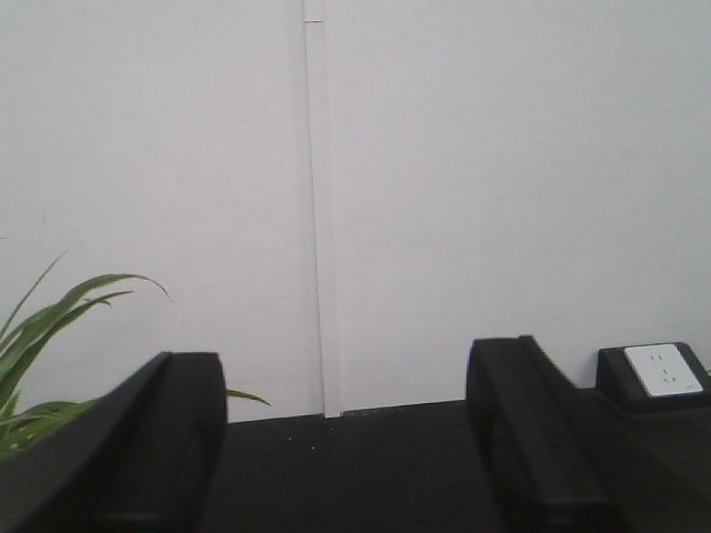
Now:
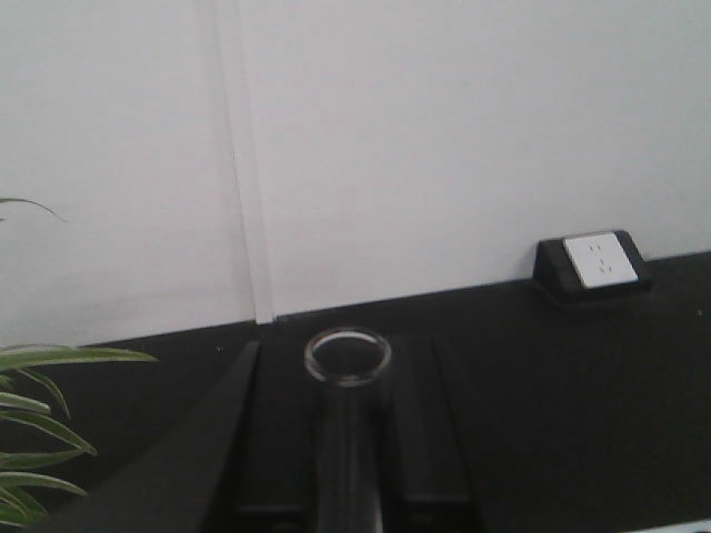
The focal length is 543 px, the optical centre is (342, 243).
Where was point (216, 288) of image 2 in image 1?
[289, 379]
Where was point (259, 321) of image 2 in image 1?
[327, 415]
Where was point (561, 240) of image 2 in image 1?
[622, 349]
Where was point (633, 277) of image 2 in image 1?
[698, 388]
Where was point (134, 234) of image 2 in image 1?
[224, 324]
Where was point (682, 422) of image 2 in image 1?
out of view
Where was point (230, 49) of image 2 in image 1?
[321, 167]
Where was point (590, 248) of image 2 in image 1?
[651, 358]
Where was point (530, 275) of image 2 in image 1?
[593, 384]
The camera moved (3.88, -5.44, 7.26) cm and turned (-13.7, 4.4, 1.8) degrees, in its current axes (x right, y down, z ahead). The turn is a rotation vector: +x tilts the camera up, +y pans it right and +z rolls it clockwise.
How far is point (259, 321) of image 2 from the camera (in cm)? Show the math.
In image 1: (327, 415)
Lens distortion: small
With the camera's turn undone = (327, 415) rotated by (13.7, -4.4, -1.8) degrees = (290, 281)
Parallax in y = 281 − 321 = -40 px
Pixels from centre = 281 − 243 = 38 px
Depth = (focal length × move down − pixels from centre × move ahead) ÷ parallax = (543 × (-5.44) − 38 × 7.26) ÷ (-40) = (-2953.92 − 275.88) ÷ (-40) = -3229.8 ÷ (-40) = 80.7 cm
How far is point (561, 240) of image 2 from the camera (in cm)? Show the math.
In image 1: (622, 349)
Lens distortion: small
With the camera's turn undone = (622, 349) rotated by (13.7, -4.4, -1.8) degrees = (568, 209)
Parallax in y = 209 − 240 = -31 px
Pixels from centre = 209 − 243 = -34 px
Depth = (focal length × move down − pixels from centre × move ahead) ÷ parallax = (543 × (-5.44) − (-34) × 7.26) ÷ (-31) = (-2953.92 − (-246.84)) ÷ (-31) = -2707.08 ÷ (-31) = 87.3 cm
